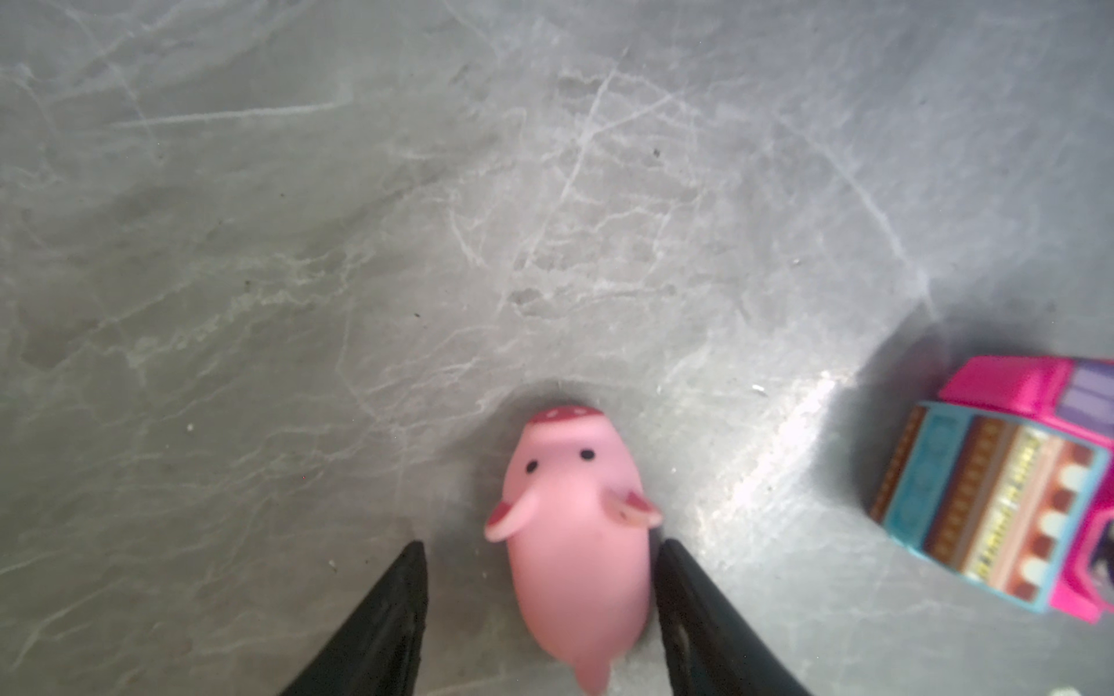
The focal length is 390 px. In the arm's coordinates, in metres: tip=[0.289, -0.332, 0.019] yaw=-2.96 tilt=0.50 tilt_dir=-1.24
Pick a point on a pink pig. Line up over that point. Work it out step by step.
Pink pig: at (574, 515)
Going straight down, the gripper lands at: (539, 566)
Gap right in the image ~ 0.008 m
Gap up in the image ~ 0.017 m
Image right, in the arm's axes = (cos(yaw), sin(yaw)) = (cos(-2.96), sin(-2.96)) = (-0.984, -0.181)
Image up, in the arm's axes = (-sin(yaw), cos(yaw)) = (0.181, -0.984)
Move = gap right * image right + gap up * image up = 0.008 * (-0.984, -0.181) + 0.017 * (0.181, -0.984) = (-0.005, -0.018) m
Target = tip + move = (0.289, -0.332) + (-0.005, -0.018) = (0.284, -0.350) m
Distance to move = sqrt((-0.005)**2 + (-0.018)**2) = 0.019 m
Lined up to begin with (within 0.02 m)? 0.019 < 0.02, so yes
